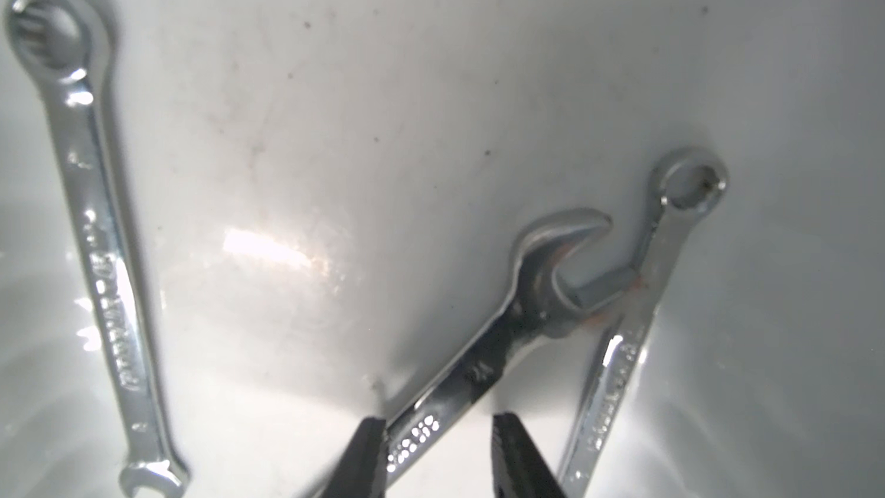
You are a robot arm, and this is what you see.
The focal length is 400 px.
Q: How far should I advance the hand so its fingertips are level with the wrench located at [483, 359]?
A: 0.7 centimetres or so.
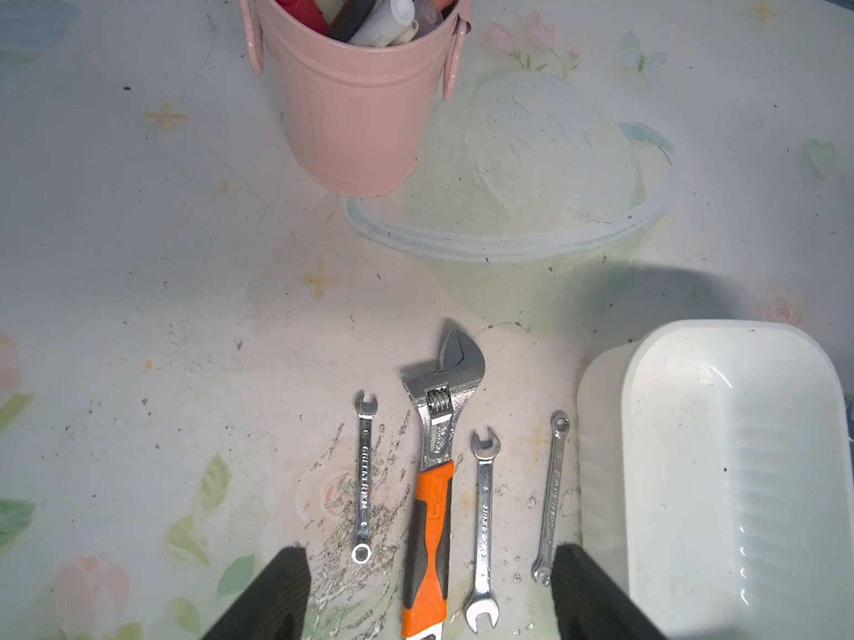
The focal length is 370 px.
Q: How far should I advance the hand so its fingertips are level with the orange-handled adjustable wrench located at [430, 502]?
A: 10.4 centimetres or so.
